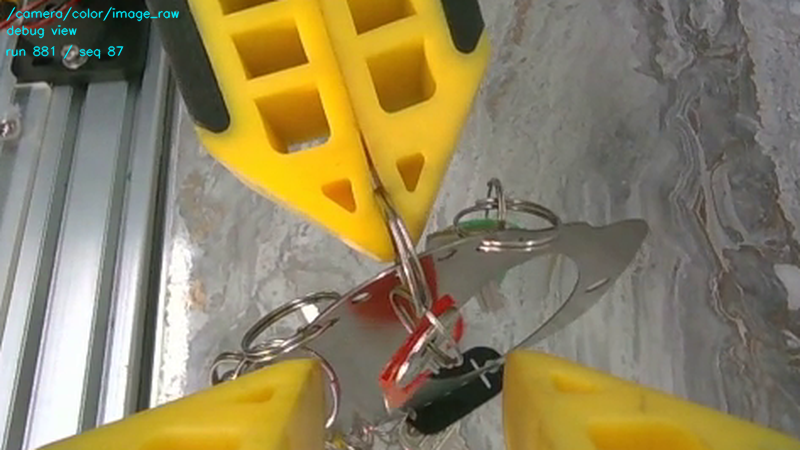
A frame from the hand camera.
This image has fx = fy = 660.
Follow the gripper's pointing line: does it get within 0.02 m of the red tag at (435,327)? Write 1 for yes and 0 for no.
1
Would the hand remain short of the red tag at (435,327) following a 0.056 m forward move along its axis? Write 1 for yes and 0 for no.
0
